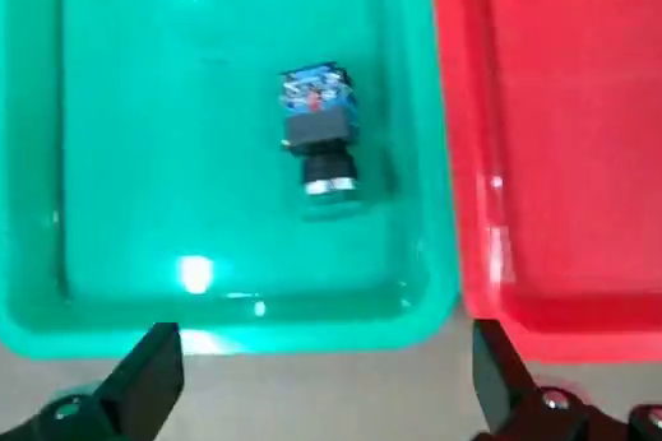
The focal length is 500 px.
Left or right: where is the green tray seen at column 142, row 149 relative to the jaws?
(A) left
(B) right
A
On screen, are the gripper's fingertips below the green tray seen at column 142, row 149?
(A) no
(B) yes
B
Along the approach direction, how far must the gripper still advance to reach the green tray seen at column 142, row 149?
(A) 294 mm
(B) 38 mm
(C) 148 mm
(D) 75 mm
C
